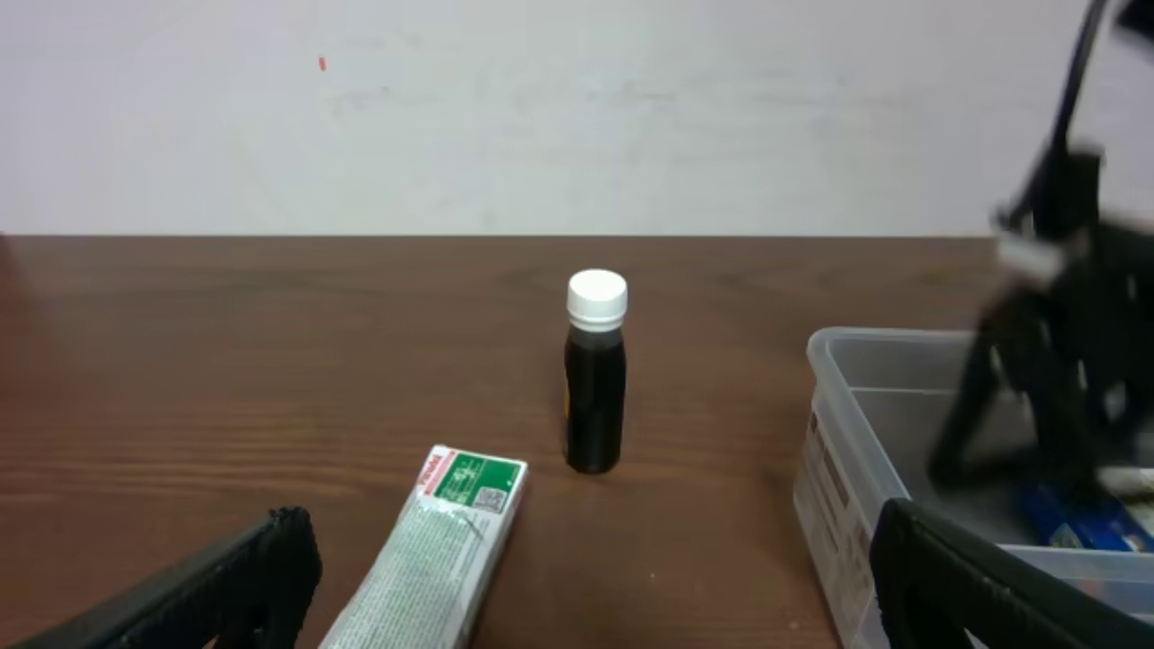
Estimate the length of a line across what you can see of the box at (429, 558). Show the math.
Physical size ≈ 4.9 cm
Edges: (390, 536), (484, 590)
Size in the image = √((484 − 390)² + (590 − 536)²) = 108 px
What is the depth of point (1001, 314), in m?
0.216
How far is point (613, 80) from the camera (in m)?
0.539
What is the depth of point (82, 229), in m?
0.598
